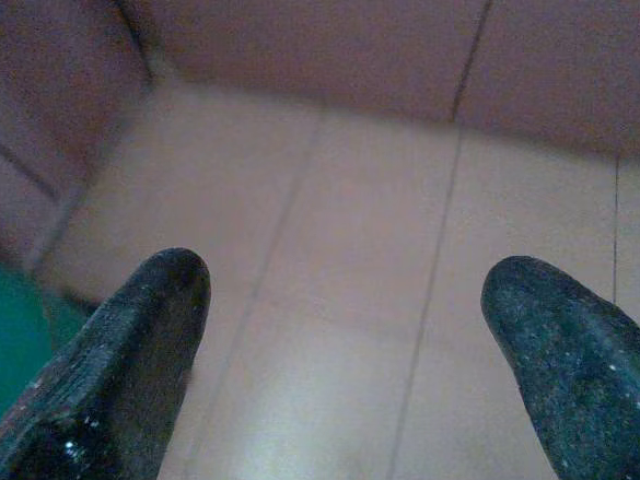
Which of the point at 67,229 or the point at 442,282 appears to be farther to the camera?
the point at 67,229

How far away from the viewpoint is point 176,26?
876mm

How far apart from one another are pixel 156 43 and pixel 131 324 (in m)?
1.031

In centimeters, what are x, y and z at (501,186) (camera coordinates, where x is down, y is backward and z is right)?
(-10.4, -85.1, 35.2)

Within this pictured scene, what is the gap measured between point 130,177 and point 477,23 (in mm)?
726

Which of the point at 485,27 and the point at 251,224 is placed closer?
the point at 485,27

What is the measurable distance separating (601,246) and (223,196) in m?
0.718

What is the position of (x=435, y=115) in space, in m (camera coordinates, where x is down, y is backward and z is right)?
(-0.249, -0.877, 0.231)

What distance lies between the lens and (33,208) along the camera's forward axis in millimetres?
807

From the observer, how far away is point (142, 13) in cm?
87.4

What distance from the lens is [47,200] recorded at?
830 mm

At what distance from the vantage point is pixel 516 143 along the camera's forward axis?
2.899 feet

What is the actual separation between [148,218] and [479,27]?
69.2cm

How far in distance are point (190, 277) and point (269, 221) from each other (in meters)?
0.777

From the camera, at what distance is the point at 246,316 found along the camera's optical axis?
2.589 feet

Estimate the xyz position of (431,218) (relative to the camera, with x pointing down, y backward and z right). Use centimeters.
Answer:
(-4.2, -83.6, 21.2)

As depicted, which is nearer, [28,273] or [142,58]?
[28,273]

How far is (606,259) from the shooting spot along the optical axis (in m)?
0.778

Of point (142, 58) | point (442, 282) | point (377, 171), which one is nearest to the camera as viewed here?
point (442, 282)

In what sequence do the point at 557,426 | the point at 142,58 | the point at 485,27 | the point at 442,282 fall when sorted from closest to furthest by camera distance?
the point at 557,426, the point at 485,27, the point at 442,282, the point at 142,58

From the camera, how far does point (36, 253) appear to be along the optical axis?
83.8 centimetres

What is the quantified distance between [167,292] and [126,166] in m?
0.971

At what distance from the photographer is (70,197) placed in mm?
879
